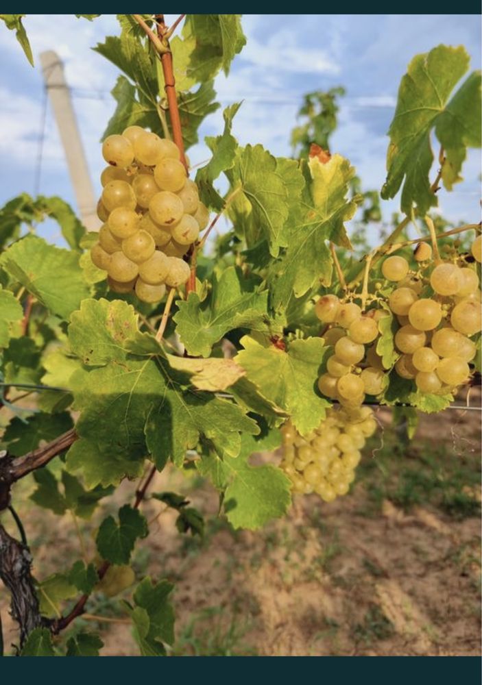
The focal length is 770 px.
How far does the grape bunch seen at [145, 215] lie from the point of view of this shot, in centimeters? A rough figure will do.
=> Roughly 41 centimeters.
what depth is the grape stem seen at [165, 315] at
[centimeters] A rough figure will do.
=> Roughly 41 centimeters.
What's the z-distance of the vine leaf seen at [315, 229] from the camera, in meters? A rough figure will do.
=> Roughly 0.42 meters.
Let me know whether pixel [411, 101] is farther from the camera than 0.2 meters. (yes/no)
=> Yes.
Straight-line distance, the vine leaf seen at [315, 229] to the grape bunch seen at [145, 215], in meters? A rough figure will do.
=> Roughly 0.09 meters.
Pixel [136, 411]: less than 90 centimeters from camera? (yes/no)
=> Yes.
